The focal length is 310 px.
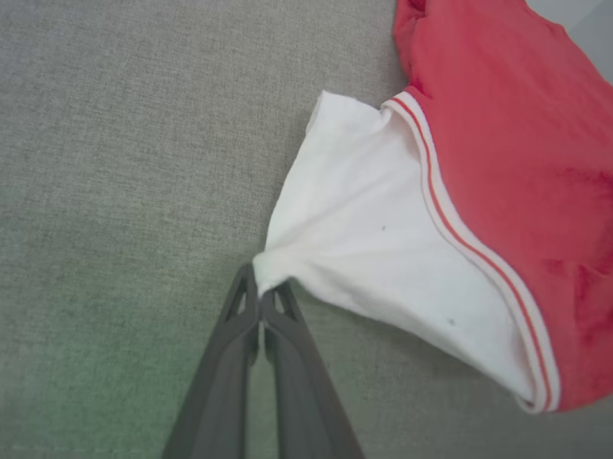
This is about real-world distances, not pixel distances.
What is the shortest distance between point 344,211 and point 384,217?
23 mm

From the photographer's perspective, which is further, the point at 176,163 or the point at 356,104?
the point at 356,104

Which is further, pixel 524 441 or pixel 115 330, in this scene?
pixel 524 441

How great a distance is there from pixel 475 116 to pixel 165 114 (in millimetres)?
186

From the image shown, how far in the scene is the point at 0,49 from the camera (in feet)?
0.387

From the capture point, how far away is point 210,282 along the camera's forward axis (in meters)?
0.123

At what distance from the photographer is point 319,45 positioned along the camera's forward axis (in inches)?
7.60

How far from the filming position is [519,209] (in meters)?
0.206

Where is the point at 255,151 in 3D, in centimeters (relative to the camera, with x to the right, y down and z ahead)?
(-2.4, -3.7, 14.9)

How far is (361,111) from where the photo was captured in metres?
0.170

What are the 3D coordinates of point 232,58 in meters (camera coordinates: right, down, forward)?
(-0.039, -0.090, 0.163)

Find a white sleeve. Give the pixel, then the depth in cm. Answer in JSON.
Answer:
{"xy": [369, 242], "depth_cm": 15.1}

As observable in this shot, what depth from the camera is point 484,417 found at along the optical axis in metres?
0.155

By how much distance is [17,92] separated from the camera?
0.115 meters

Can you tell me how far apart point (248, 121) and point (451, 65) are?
143 millimetres

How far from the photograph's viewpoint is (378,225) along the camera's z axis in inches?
6.19

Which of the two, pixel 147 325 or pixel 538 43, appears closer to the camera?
pixel 147 325

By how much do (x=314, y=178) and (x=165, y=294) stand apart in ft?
0.277
